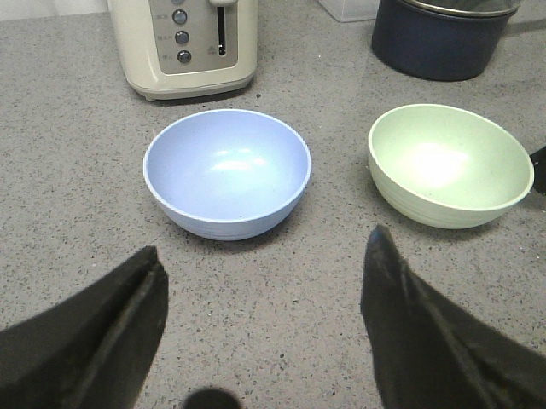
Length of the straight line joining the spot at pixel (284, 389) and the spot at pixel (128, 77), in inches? About 14.0 inches.
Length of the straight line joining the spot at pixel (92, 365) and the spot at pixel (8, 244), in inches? About 12.5 inches.
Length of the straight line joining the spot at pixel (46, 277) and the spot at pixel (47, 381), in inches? About 11.4 inches.
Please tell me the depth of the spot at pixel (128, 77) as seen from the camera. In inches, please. About 18.1 inches.
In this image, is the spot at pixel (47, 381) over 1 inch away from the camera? Yes.
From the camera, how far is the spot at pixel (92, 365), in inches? About 3.0 inches.
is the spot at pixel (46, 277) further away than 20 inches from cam No.
